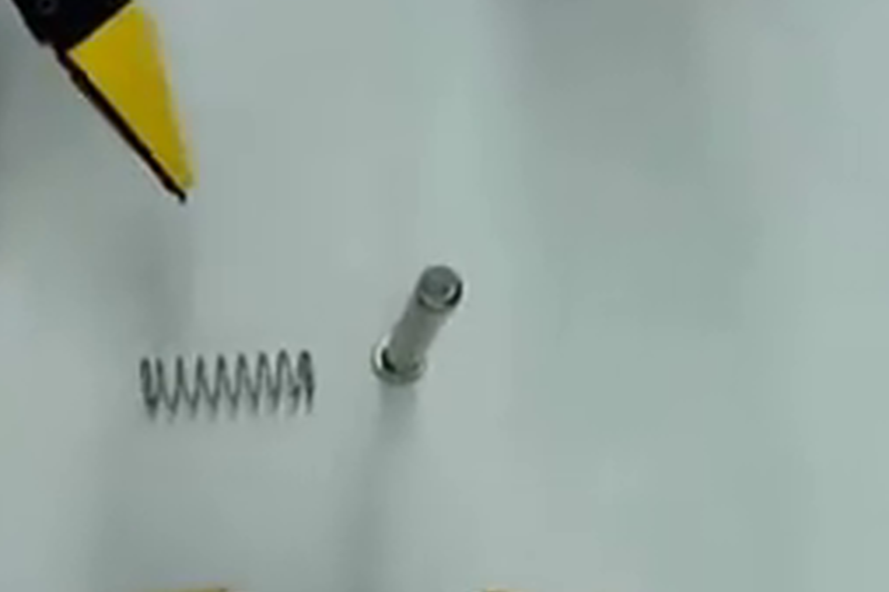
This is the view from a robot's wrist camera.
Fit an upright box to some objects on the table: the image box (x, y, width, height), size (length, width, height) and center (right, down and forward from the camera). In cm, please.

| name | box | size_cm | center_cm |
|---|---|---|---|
| metal pin | [374, 266, 92, 119] | [1.4, 1.2, 5.9] | [-0.9, 1.2, 20.7] |

